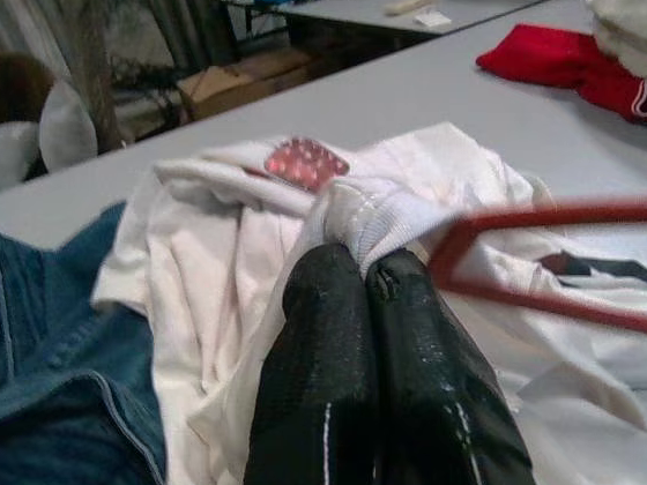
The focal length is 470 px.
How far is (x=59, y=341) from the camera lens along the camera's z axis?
271mm

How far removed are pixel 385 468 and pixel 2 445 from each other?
20.5 centimetres

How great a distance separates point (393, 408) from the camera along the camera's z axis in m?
0.060

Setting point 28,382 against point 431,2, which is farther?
point 431,2

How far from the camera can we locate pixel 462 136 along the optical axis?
1.426 feet

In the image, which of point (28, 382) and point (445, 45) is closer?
point (28, 382)

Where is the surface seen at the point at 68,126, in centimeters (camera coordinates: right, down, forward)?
(-65.1, -29.7, 118.4)

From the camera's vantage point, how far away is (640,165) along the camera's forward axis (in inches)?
16.26

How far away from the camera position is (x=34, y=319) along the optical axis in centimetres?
27.5

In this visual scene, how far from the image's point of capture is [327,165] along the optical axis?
28.9cm

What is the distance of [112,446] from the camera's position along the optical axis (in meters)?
0.214

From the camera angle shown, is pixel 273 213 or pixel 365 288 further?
pixel 273 213

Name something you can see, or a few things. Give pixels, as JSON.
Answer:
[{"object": "white shirt", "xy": [414, 186]}]

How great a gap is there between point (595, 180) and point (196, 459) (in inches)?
15.22

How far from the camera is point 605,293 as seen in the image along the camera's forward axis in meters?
0.249

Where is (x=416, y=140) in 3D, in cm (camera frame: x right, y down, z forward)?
(9.1, -10.0, 45.7)

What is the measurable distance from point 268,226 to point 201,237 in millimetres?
52

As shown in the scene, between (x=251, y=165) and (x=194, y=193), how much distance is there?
0.044 metres
